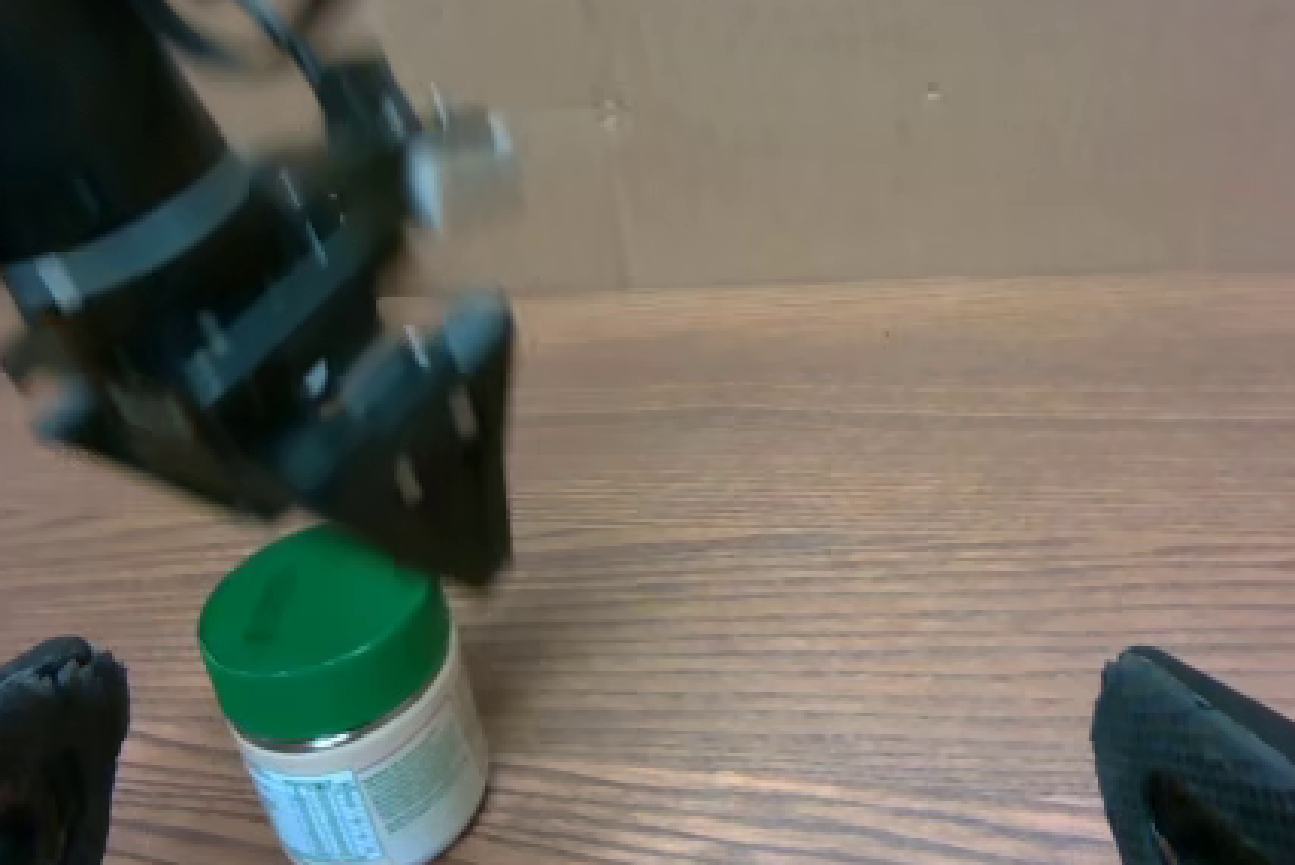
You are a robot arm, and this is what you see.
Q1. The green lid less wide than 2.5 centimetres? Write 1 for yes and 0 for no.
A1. 0

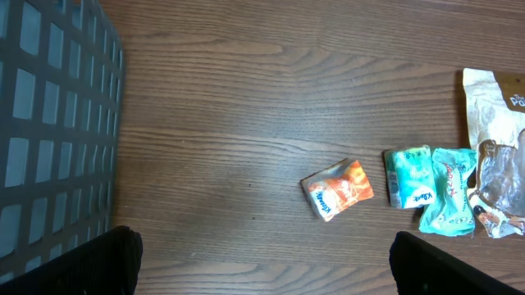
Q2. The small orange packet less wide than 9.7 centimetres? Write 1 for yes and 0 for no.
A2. 1

